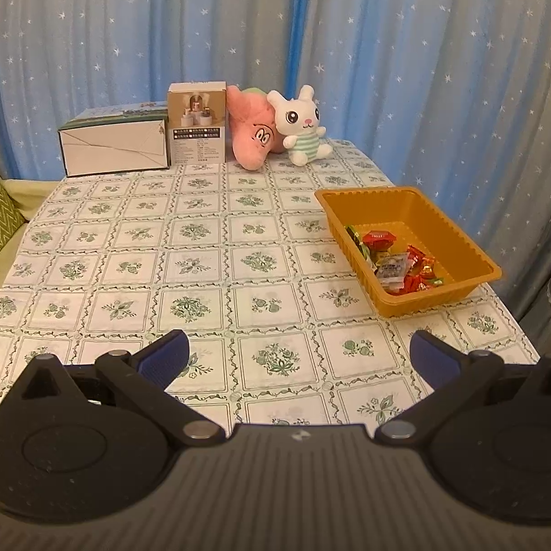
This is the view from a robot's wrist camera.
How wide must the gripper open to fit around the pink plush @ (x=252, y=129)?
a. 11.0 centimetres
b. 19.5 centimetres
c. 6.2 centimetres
a. 11.0 centimetres
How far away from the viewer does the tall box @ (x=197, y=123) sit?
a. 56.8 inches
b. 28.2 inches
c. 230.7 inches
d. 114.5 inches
b. 28.2 inches
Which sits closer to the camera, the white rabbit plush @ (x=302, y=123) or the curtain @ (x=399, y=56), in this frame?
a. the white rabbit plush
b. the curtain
a. the white rabbit plush
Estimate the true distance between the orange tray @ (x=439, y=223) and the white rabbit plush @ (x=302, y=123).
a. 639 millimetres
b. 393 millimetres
b. 393 millimetres
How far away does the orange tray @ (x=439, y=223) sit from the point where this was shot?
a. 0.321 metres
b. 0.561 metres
b. 0.561 metres
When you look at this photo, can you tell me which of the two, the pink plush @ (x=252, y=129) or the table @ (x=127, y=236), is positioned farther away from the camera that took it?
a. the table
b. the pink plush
b. the pink plush
